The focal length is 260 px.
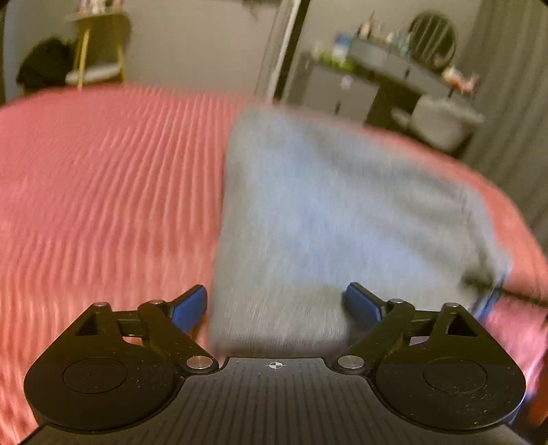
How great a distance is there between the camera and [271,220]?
15.4 cm

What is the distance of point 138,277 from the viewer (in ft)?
0.528

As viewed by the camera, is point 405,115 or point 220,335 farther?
point 405,115

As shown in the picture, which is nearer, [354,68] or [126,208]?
[126,208]

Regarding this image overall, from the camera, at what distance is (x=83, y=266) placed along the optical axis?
0.497ft

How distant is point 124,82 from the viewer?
1351 mm

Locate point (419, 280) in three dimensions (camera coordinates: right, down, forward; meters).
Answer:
(0.094, 0.033, 0.152)

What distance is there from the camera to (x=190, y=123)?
0.354m

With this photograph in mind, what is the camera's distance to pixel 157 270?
0.169m

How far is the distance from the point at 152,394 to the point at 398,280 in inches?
5.74

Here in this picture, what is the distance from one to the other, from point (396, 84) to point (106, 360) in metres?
1.745

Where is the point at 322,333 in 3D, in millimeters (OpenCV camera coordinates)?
(21, 49, 116)

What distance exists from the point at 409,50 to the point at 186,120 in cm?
174.1

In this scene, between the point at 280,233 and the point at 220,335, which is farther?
the point at 280,233

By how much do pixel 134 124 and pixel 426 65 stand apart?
6.650 ft

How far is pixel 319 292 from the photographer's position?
0.432 feet

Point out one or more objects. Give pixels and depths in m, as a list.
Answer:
- red ribbed bedspread (103, 178): 0.221 m

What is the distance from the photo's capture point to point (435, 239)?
0.187 metres
